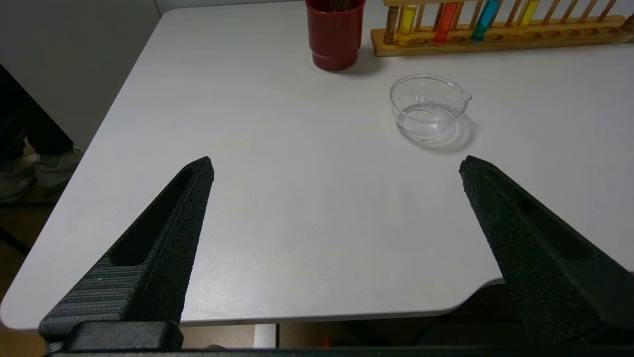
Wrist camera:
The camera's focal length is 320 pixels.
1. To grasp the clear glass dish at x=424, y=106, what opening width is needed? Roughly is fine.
88 millimeters
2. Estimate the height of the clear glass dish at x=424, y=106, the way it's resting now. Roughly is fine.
23 millimeters
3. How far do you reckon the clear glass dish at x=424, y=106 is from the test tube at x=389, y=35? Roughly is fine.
156 millimeters
